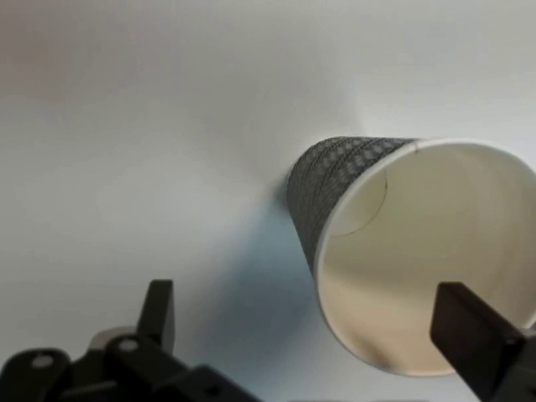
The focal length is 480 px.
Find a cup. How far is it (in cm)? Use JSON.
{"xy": [478, 239], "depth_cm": 19.4}
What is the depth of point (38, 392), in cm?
9.7
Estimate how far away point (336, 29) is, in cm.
25.9
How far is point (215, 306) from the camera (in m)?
0.308
